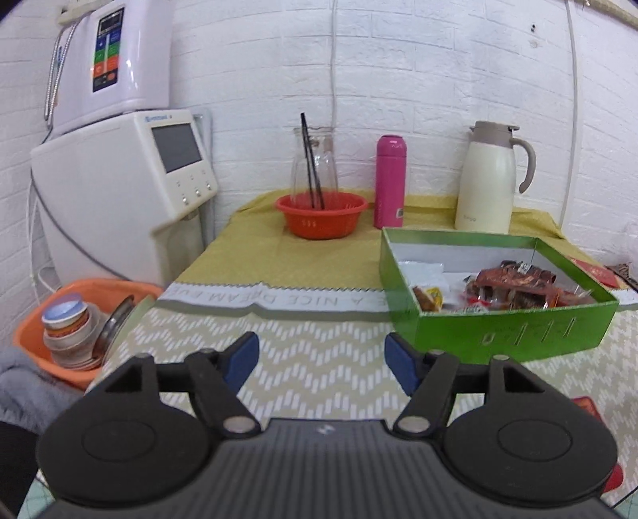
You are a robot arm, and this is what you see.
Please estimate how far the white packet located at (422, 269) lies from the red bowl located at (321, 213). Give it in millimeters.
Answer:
It's about 201 millimeters.
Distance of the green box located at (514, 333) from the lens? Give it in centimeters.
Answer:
About 23.3 centimeters.
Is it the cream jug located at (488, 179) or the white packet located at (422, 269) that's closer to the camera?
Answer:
Going with the white packet.
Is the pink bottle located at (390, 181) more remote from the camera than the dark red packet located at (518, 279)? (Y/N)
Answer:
Y
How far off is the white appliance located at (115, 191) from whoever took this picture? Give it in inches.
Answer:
It's roughly 17.7 inches from the lens.
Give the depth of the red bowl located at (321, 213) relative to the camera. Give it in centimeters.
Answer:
Its depth is about 51.0 centimeters.
